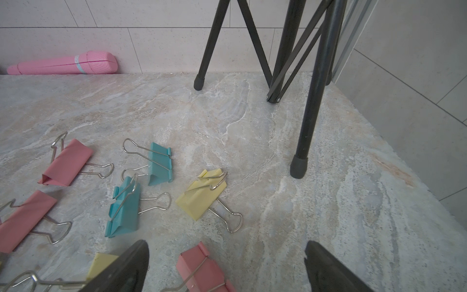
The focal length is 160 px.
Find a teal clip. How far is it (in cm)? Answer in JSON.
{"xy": [122, 223], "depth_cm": 14.9}
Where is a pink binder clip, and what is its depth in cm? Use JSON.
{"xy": [65, 166], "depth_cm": 19.0}
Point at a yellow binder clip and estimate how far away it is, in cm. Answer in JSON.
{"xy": [203, 192], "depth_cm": 16.5}
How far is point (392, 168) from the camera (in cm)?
21.7
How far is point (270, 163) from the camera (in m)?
0.217
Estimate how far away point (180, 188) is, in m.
0.194
